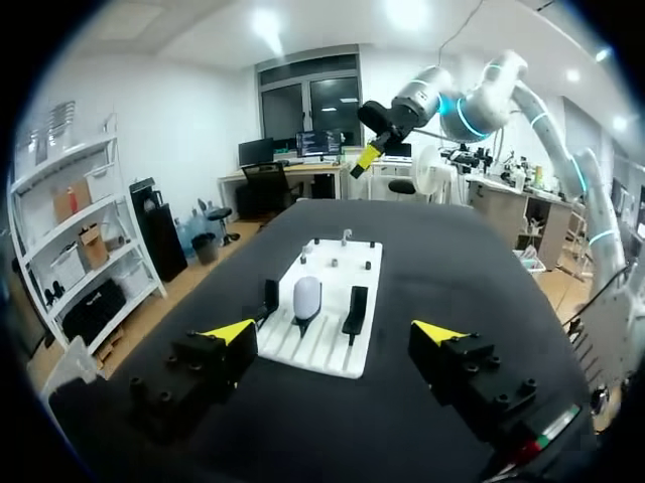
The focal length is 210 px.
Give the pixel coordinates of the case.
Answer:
[307, 294]

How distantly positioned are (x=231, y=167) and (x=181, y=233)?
1.343 metres

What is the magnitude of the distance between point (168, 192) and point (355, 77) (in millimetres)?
2805

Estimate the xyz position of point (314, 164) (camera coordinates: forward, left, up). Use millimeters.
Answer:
(2387, 204, 971)

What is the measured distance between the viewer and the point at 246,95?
2579mm

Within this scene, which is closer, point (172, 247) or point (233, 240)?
point (172, 247)

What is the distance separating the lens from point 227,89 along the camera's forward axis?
2.221m

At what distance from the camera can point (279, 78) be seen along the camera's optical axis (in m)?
2.491

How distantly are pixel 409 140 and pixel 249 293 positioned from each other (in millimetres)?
2826

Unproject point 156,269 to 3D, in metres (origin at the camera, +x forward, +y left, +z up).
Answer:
(1.571, 1.746, -0.230)

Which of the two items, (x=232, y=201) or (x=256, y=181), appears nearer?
(x=256, y=181)

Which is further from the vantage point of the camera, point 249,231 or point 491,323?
point 249,231

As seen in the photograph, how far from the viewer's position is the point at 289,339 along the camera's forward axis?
23.4cm

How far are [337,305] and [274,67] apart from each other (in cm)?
367.4

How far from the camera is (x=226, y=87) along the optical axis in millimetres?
2193

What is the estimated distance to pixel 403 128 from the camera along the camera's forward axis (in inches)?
13.47

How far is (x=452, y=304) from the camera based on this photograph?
10.59 inches

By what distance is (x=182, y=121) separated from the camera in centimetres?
171.8
